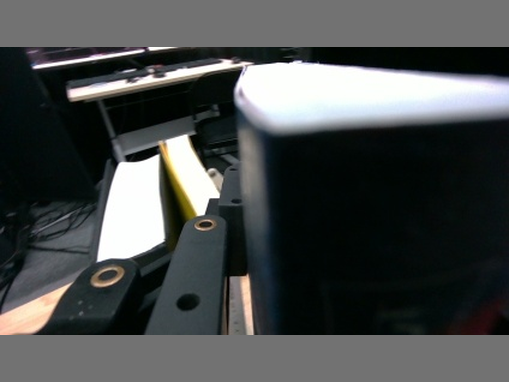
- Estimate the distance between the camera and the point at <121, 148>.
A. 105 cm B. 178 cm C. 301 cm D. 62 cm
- B. 178 cm
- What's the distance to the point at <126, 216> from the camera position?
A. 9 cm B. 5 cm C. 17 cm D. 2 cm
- C. 17 cm
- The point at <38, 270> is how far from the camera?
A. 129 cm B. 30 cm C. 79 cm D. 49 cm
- A. 129 cm
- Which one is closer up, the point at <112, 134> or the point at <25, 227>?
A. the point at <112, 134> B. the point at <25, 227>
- B. the point at <25, 227>
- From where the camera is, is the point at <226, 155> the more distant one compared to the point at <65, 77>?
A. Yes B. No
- A. Yes
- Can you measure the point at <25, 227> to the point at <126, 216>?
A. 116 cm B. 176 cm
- B. 176 cm
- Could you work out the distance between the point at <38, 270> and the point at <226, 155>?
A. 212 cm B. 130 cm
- B. 130 cm
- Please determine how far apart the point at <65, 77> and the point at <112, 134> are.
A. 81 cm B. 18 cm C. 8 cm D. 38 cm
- D. 38 cm
